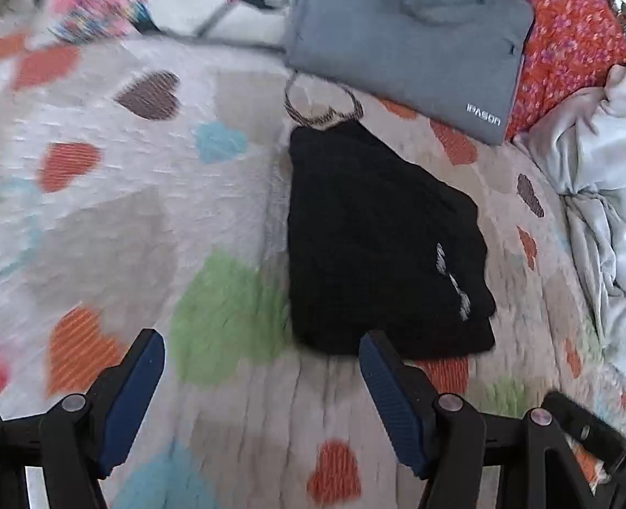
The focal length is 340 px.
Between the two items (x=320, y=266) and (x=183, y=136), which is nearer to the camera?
(x=320, y=266)

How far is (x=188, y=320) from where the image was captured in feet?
0.69

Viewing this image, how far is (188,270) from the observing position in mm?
229

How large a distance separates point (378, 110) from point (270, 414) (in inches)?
14.97

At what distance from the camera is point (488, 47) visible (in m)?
0.41

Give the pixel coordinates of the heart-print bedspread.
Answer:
[56,216]

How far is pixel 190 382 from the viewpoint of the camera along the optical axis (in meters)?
0.19

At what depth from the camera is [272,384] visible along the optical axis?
208 mm

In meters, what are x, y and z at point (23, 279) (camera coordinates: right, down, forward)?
(-0.203, 0.020, 0.174)

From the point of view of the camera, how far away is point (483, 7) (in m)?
0.36

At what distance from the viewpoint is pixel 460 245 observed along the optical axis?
269mm

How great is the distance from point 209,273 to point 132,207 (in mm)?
85

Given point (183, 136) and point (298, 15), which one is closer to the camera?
point (183, 136)

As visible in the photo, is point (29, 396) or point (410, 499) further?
point (410, 499)

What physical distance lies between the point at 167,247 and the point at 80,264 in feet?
0.22

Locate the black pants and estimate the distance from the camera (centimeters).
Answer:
(379, 242), 22.2 centimeters

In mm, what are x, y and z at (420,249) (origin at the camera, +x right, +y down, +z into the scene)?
(79, -4, 237)

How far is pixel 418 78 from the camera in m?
0.42

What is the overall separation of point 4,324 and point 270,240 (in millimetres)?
213
